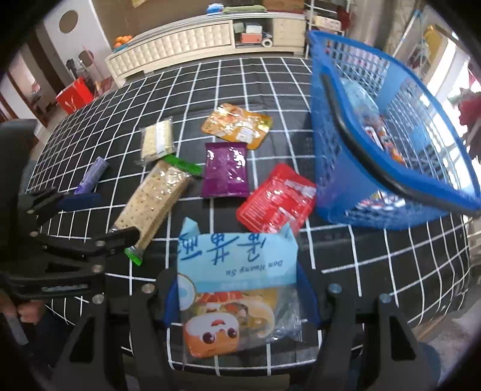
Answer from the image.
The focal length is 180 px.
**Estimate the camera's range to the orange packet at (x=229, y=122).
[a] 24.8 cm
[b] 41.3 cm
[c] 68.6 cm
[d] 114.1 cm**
[a] 24.8 cm

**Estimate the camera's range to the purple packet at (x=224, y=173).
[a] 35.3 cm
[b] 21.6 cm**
[b] 21.6 cm

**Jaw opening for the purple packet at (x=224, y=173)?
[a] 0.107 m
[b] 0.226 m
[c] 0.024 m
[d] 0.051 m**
[d] 0.051 m

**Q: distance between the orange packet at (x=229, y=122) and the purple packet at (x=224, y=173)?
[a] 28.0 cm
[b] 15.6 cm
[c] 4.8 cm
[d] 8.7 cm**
[d] 8.7 cm

